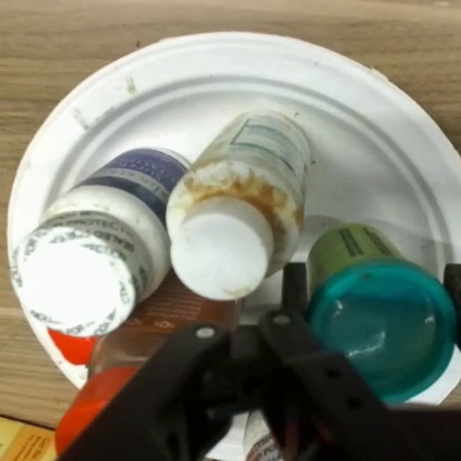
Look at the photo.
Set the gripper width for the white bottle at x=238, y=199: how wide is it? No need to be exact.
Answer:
4 centimetres or so.
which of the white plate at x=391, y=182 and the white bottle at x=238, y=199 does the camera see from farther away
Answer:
The white plate is the more distant one.
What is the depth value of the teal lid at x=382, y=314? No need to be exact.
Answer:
Approximately 15 centimetres.
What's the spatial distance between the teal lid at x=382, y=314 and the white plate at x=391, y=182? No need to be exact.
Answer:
My estimate is 8 centimetres.
